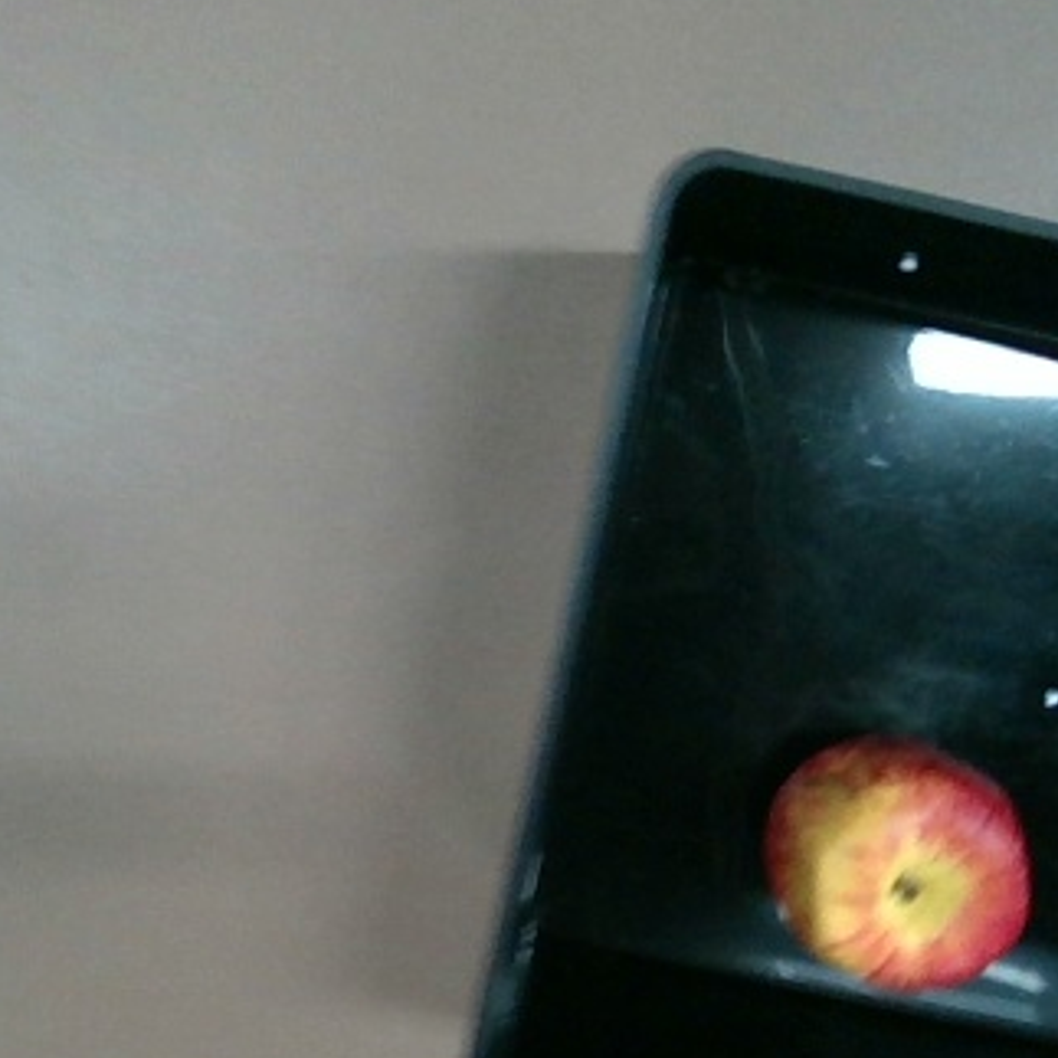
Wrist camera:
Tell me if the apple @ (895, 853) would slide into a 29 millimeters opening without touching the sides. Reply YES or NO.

NO

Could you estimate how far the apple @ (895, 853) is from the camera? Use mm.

348 millimeters

